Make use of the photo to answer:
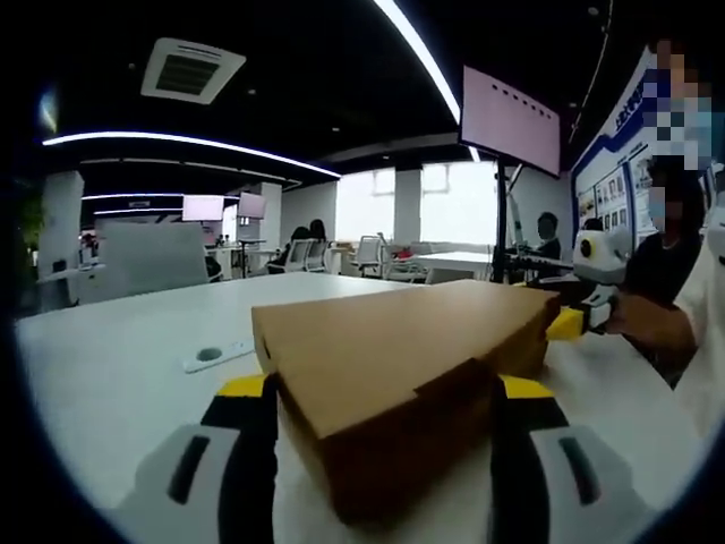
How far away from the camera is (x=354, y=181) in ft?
18.316

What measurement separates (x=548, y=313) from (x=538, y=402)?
0.157m

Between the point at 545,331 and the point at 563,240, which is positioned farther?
the point at 563,240

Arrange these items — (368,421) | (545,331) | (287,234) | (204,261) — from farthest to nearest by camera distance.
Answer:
(287,234) → (204,261) → (545,331) → (368,421)

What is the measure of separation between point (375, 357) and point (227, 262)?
17.581ft

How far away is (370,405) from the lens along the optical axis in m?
0.076

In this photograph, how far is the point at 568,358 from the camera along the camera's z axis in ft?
0.811

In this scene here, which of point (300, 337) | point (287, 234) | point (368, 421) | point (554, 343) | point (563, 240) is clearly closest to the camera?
point (368, 421)

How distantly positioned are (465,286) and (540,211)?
4.791 m

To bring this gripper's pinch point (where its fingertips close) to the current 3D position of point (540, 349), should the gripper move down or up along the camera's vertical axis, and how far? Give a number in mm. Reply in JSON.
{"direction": "down", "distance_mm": 25}

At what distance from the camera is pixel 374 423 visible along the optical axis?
2.73 inches

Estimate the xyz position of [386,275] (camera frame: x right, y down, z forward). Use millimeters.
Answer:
(76, 9, 2725)

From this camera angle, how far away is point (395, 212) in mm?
5159

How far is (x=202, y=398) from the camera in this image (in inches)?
6.39

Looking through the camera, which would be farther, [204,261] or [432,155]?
[432,155]

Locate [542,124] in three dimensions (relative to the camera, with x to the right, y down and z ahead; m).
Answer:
(0.748, -0.698, 0.745)

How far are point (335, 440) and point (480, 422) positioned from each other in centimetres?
10.3

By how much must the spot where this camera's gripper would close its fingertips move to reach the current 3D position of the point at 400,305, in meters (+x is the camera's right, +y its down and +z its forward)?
(0.020, -0.025, 0.078)

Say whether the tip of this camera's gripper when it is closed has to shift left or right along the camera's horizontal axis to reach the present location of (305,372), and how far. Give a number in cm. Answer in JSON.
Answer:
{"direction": "left", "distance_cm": 3.1}

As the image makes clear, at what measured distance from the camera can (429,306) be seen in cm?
19.7

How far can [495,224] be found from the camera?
4300 millimetres

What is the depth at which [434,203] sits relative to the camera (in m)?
4.830

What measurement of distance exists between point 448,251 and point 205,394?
190.37 inches

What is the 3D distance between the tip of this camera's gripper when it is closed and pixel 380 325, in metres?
0.035

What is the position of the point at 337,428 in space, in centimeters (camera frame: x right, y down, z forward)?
(-1.4, 4.9, 6.4)

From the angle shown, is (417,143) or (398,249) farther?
(398,249)

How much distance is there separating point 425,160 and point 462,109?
4578mm
